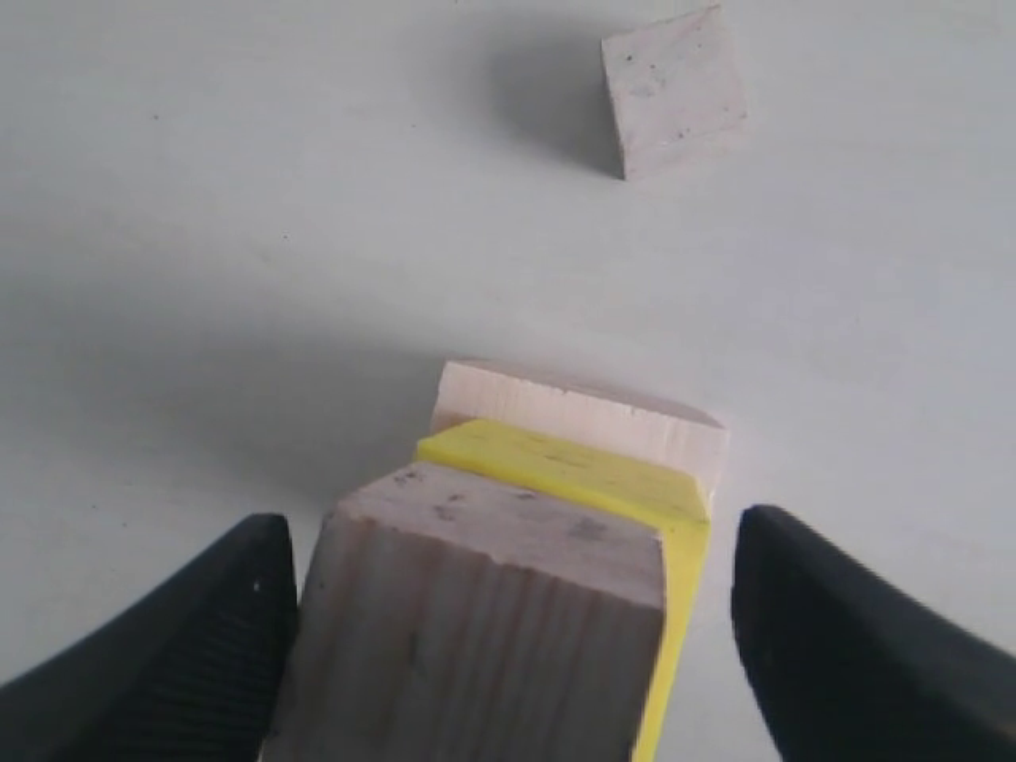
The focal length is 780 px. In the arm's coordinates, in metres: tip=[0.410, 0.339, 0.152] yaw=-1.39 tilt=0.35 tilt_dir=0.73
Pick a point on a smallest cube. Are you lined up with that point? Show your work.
Smallest cube: at (675, 88)
Where the gripper would land: (515, 569)
Gap right in the picture: about 0.026 m
Gap up in the picture: about 0.110 m
Picture right, in the arm's axes = (cos(yaw), sin(yaw)) = (cos(-1.39), sin(-1.39)) = (0.180, -0.984)
Picture up, in the arm's axes = (-sin(yaw), cos(yaw)) = (0.984, 0.180)
Move = gap right * picture right + gap up * picture up = 0.026 * (0.180, -0.984) + 0.110 * (0.984, 0.180) = (0.113, -0.006) m
Target = tip + move = (0.410, 0.339) + (0.113, -0.006) = (0.523, 0.333) m
Length of the move = sqrt(0.113^2 + (-0.006)^2) = 0.113 m
Lined up (within 0.02 m)? 0.113 >= 0.02, so no
